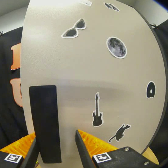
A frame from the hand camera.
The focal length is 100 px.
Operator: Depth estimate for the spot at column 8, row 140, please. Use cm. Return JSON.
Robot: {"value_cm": 64.7}
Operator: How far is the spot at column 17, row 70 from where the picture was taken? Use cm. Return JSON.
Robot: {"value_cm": 69.0}
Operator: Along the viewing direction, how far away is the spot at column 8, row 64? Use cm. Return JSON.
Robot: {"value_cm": 69.3}
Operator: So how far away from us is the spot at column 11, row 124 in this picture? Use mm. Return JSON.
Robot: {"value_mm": 683}
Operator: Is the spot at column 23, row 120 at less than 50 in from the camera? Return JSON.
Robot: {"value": true}
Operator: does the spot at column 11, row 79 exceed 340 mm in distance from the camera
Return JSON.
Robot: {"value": true}
